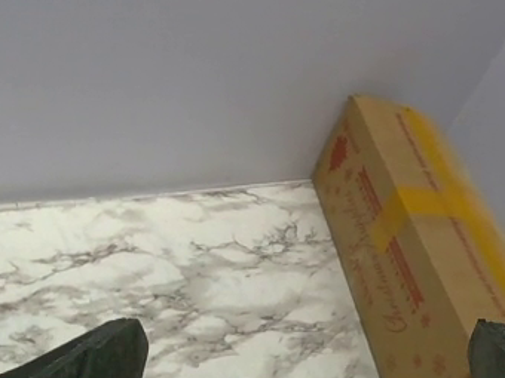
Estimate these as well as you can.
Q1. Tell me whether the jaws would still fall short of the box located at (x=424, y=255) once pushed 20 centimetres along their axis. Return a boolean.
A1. true

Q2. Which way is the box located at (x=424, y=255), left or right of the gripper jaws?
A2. Right, I think.

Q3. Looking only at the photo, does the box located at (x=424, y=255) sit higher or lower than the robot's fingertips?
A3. In the photo, the box located at (x=424, y=255) appears higher than the robot's fingertips.

